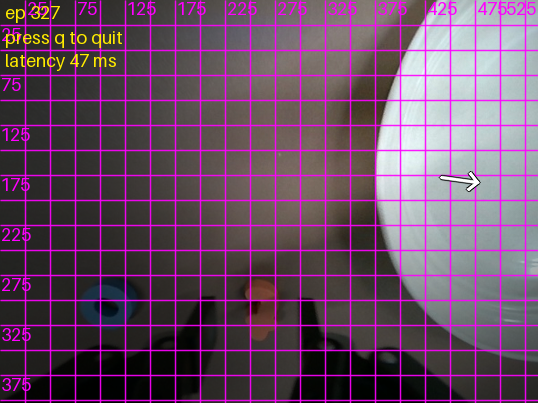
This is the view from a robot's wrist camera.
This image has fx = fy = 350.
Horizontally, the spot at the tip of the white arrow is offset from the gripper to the right.
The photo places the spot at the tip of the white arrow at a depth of 164 mm.
